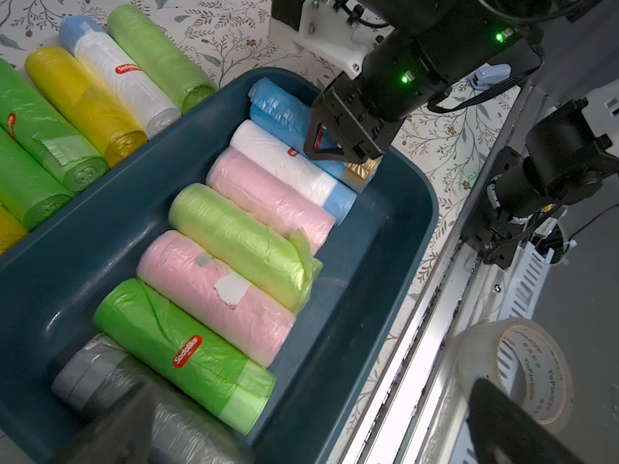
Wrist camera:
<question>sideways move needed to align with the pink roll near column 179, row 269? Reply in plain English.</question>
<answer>0.103m to the left or so.</answer>
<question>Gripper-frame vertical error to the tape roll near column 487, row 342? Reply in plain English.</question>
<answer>It's 0.159m down in the gripper's frame.</answer>
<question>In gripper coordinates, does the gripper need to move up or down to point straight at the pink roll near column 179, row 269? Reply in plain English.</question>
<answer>Move down.</answer>
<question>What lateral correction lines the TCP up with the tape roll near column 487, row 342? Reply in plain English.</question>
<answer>About 0.177m to the right.</answer>
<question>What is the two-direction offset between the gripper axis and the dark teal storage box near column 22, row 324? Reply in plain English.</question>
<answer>You'd move 0.213m to the left and 0.085m down.</answer>
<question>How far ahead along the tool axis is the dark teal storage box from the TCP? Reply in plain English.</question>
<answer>0.113m forward.</answer>
